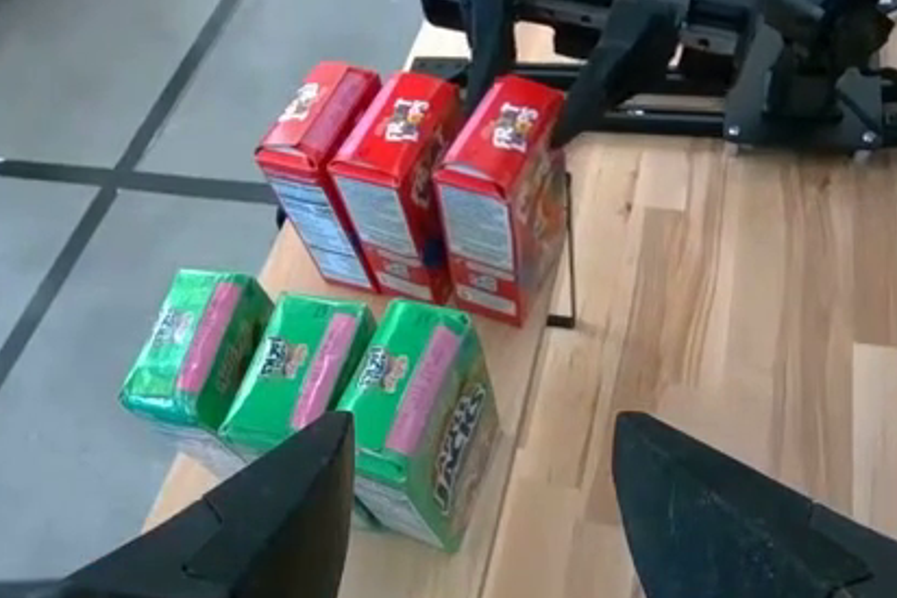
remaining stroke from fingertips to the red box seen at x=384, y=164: 252 millimeters
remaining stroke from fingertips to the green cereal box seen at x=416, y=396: 150 millimeters
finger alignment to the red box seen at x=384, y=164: left 33 millimeters and up 11 millimeters
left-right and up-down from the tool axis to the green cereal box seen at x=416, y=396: left 15 millimeters and down 64 millimeters
